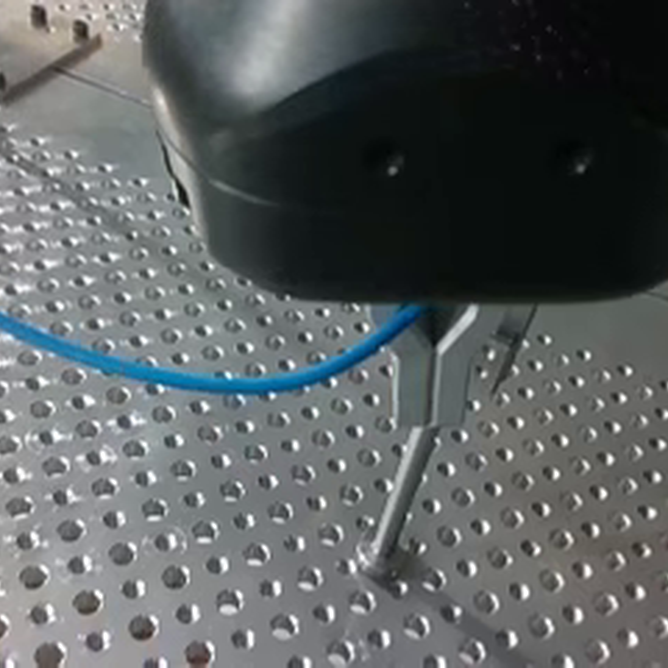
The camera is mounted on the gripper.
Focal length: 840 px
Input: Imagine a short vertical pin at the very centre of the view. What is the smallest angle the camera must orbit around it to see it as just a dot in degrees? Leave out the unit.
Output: 47
